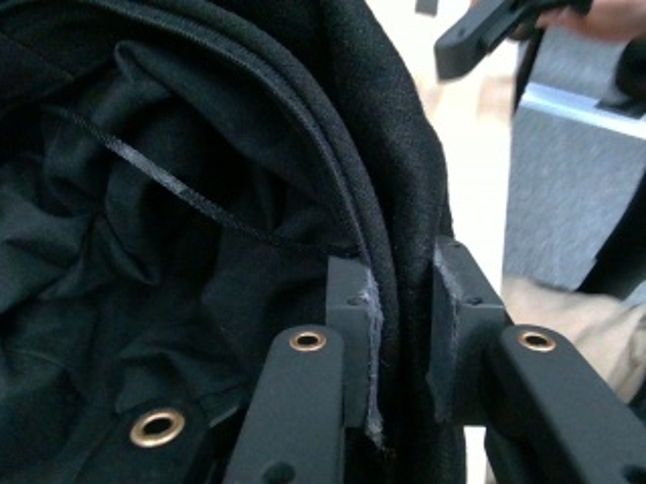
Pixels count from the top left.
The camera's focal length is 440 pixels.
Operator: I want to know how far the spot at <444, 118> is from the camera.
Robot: approximately 12.8 inches
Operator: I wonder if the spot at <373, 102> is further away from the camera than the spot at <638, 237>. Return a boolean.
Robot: false
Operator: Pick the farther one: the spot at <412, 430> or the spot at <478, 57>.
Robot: the spot at <478, 57>
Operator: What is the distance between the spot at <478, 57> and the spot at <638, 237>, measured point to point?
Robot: approximately 13.3 inches
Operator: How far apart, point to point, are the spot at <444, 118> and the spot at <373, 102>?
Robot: approximately 10.2 inches
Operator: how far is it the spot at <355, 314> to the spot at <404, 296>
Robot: approximately 0.7 inches
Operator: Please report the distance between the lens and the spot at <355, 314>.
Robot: approximately 3.1 inches
